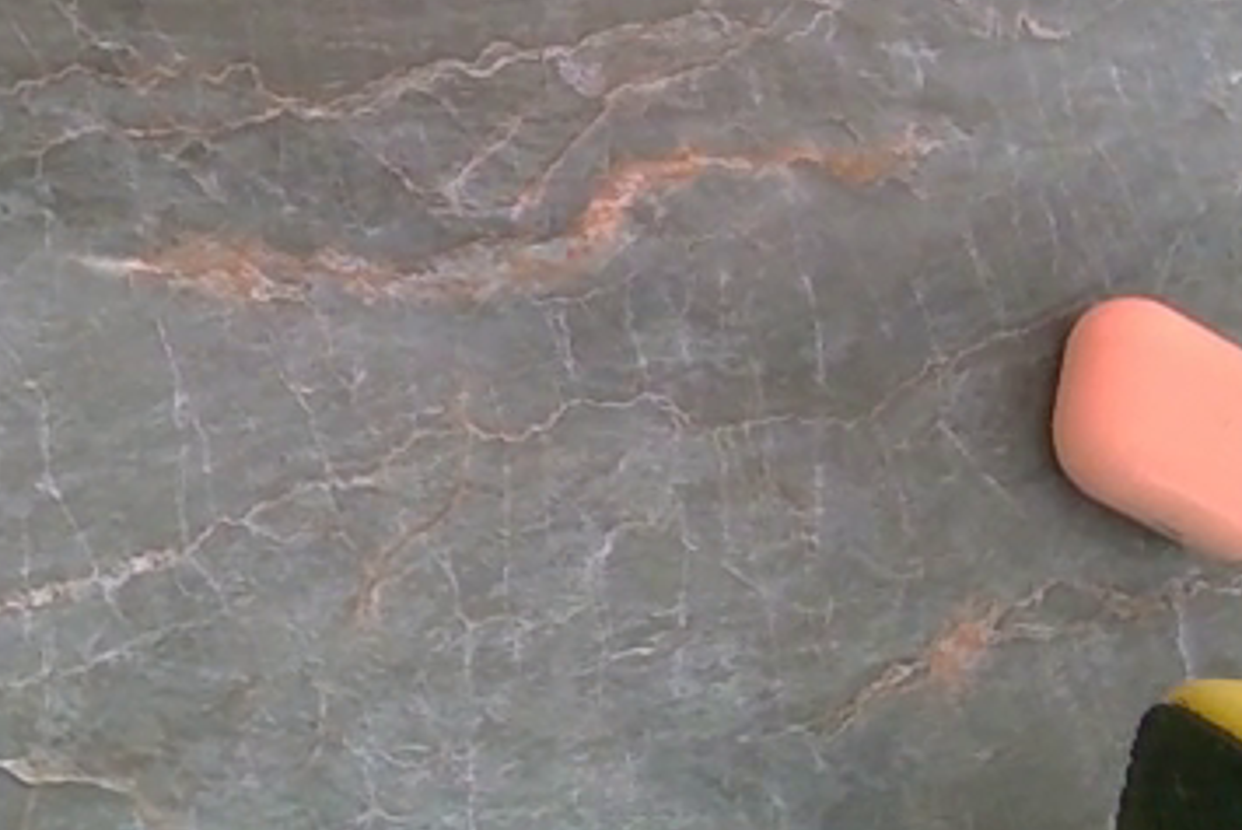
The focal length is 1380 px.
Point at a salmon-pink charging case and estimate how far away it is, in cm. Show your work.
Location: (1180, 432)
Edges: (1135, 520), (1225, 341)
Size in the image = sqrt((1225 - 1135)^2 + (520 - 341)^2) = 200 px
True size ≈ 4.4 cm
Depth = focal length * true size / size in the image = 1380 * 4.4 / 200 = 30.4 cm
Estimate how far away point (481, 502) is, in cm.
24.4
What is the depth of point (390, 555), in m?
0.236
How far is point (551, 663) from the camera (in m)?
0.243
